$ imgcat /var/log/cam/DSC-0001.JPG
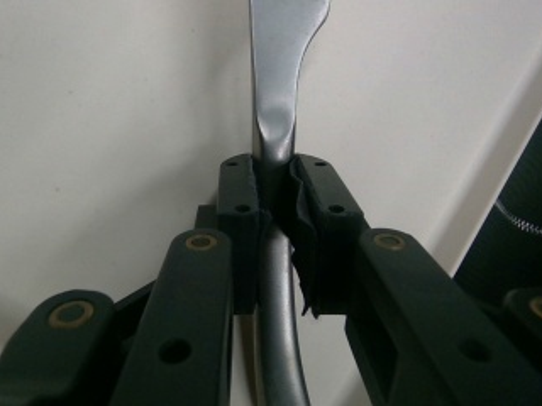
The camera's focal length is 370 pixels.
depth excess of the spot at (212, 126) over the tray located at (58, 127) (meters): 0.021
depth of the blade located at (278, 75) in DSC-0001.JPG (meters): 0.096
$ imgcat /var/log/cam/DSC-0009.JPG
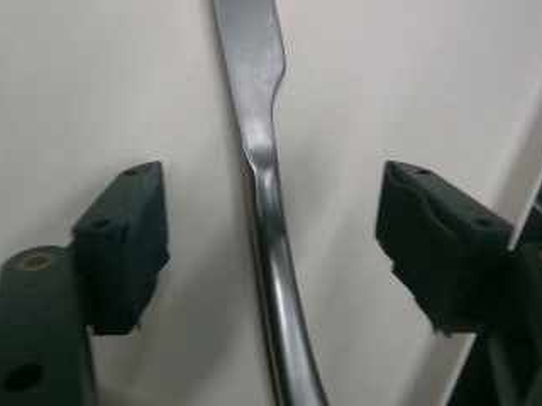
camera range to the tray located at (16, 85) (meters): 0.089
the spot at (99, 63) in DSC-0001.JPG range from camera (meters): 0.092
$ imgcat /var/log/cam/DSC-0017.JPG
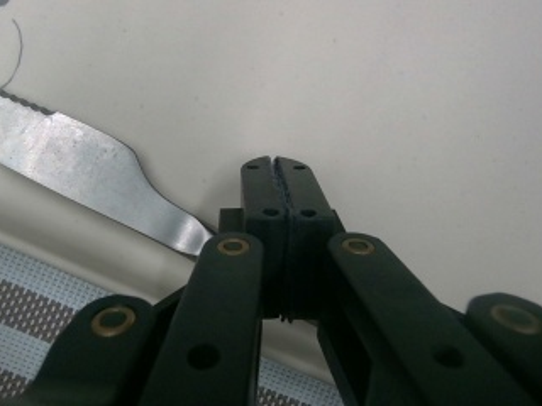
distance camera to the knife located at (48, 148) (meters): 0.101
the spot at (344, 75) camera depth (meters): 0.117
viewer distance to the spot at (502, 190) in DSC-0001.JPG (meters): 0.188
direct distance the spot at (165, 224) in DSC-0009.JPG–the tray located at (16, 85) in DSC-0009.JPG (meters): 0.051
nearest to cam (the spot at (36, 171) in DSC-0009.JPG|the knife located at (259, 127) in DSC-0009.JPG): spot at (36, 171) in DSC-0009.JPG
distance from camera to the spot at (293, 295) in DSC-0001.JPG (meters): 0.106
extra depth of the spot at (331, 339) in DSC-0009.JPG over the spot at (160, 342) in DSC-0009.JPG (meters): 0.025
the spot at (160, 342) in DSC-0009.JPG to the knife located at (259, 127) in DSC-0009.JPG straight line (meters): 0.071
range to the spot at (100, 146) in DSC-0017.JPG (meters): 0.104
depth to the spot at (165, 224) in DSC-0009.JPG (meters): 0.096
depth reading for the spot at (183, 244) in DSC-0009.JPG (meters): 0.107
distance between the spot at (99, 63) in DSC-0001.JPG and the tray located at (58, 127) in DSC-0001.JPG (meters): 0.020
